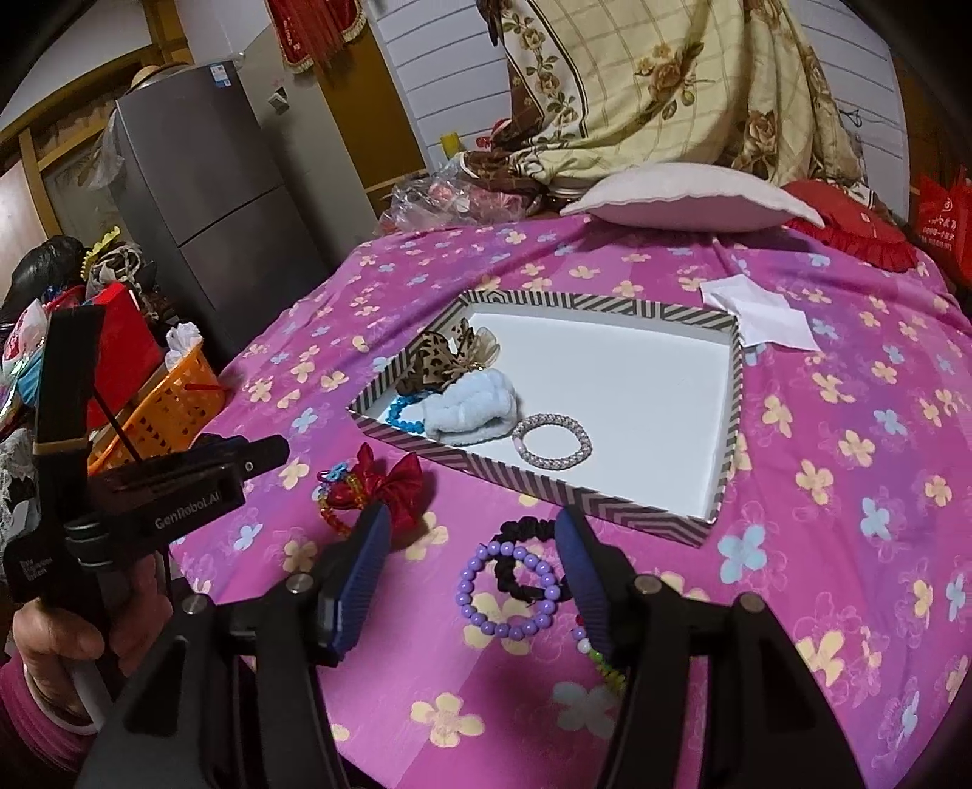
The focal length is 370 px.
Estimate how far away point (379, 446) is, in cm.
35.7
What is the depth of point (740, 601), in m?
0.06
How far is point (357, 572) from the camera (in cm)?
8.7
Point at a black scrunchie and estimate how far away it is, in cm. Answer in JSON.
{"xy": [521, 530], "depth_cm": 23.7}
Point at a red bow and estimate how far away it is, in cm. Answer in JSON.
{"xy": [362, 486], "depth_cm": 30.4}
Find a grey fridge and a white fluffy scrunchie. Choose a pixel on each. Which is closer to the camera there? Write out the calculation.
Grey fridge: at (200, 195), depth: about 87.7 cm
White fluffy scrunchie: at (477, 409), depth: about 30.1 cm
Depths: 30.1 < 87.7
Closer to the camera: white fluffy scrunchie
